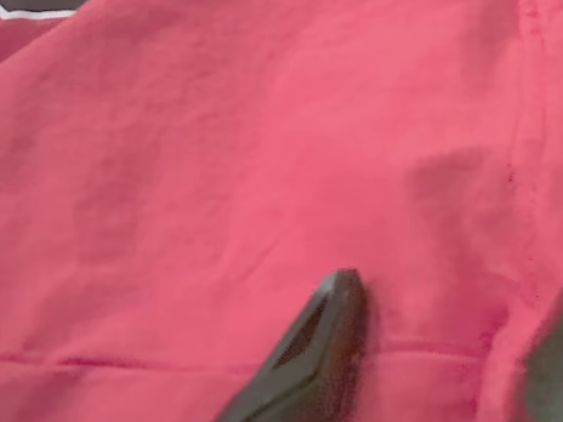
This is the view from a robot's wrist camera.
Input: Say the depth of pixel (x=307, y=183). Roughly is fine. Reply in plain English.
Output: Maybe 0.13 metres.
Input: Of pixel (x=4, y=38) and pixel (x=541, y=239), is the latter farther from the camera?
Output: no
Input: For this image, determine the depth of pixel (x=86, y=24). Roughly is fine. Reply in plain English.
Output: Somewhere near 0.17 metres.
Input: What's the distance from my viewpoint to pixel (x=327, y=313)? Roughly is fine. Reply in plain English.
Output: The camera is 0.10 metres from pixel (x=327, y=313).
Input: Can you tell how far pixel (x=456, y=346) is from the camera? Roughly is fine. Reply in plain English.
Output: Approximately 0.09 metres.
Input: how far away is pixel (x=525, y=150) from the camera in this shot
Roughly is fine. Reply in plain English.
Output: 0.11 metres or so.
Input: I'd like to know the distance between pixel (x=86, y=24) and pixel (x=327, y=313). Roughly is fine. Reply in plain English.
Output: Close to 0.11 metres.
Input: Length of the straight line joining pixel (x=456, y=346) and pixel (x=4, y=38)? Roughly is fine. Reply in plain English.
Output: 0.16 metres or so.
